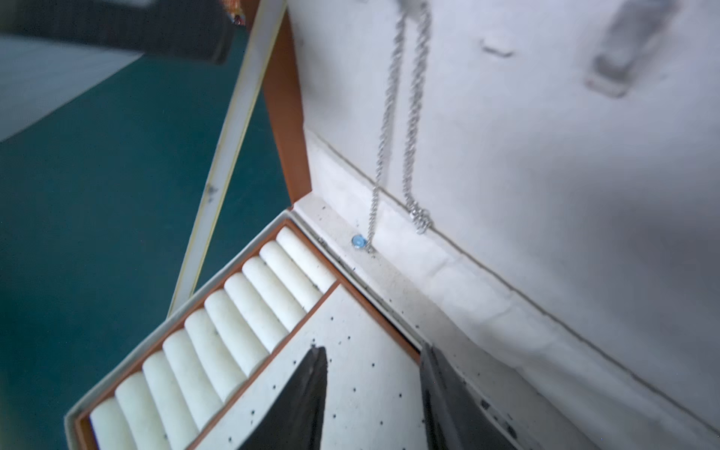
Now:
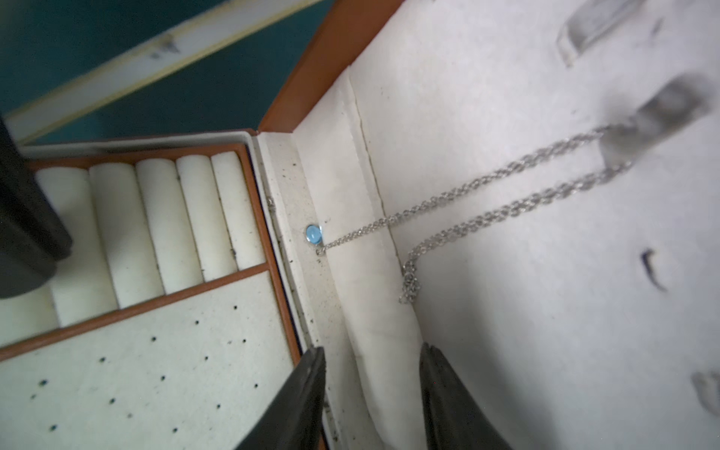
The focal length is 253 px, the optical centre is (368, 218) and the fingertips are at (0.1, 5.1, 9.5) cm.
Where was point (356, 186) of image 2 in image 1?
[352, 184]
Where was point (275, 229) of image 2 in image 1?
[332, 255]
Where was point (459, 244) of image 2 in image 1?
[417, 158]
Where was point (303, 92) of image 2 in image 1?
[298, 160]
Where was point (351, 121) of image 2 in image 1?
[323, 149]
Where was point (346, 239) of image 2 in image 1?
[373, 225]
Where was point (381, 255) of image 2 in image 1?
[393, 214]
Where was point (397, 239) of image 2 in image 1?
[392, 193]
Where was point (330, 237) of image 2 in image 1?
[366, 232]
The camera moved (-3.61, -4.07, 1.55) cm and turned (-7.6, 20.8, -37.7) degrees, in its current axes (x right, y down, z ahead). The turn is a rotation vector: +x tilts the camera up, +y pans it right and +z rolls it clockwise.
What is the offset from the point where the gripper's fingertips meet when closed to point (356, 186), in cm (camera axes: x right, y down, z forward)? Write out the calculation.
In image 1: (352, 184)
Lens distortion: small
Without the rotation = (352, 184) rotated by (7.6, -20.8, 37.7) degrees = (298, 113)
Parallax in y = 113 − 186 = -73 px
Pixels from centre = 113 − 218 = -105 px
Depth = (focal length × move down − pixels from centre × move ahead) / parallax = (253 × (-4.07) − (-105) × 1.55) / (-73) = (-1029.71 − (-162.75)) / (-73) = -866.96 / (-73) = 11.9 cm
Right of the camera = (x − centre x) × depth / focal length = (356 − 368) × 11.9 / 253 = -0.6 cm
Down from the camera = (y − centre y) × depth / focal length = (186 − 218) × 11.9 / 253 = -1.5 cm
From the fingertips = (right, down, depth) − fingertips = (-0.6, -1.5, 11.9) − (0.1, 5.1, 9.5) = (-0.7, -6.6, 2.4) cm
Between the fingers? no
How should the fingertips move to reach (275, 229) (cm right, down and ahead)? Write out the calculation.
In image 1: (332, 255)
Lens distortion: small
Without the rotation = (332, 255) rotated by (7.6, -20.8, 37.7) degrees = (229, 160)
Parallax in y = 160 − 229 = -69 px
Pixels from centre = 160 − 218 = -58 px
Depth = (focal length × move down − pixels from centre × move ahead) / parallax = (253 × (-4.07) − (-58) × 1.55) / (-69) = (-1029.71 − (-89.9)) / (-69) = -939.81 / (-69) = 13.6 cm
Right of the camera = (x − centre x) × depth / focal length = (275 − 368) × 13.6 / 253 = -5.0 cm
Down from the camera = (y − centre y) × depth / focal length = (229 − 218) × 13.6 / 253 = 0.6 cm
From the fingertips = (right, down, depth) − fingertips = (-5.0, 0.6, 13.6) − (0.1, 5.1, 9.5) = (-5.1, -4.5, 4.1) cm
Between the fingers? no
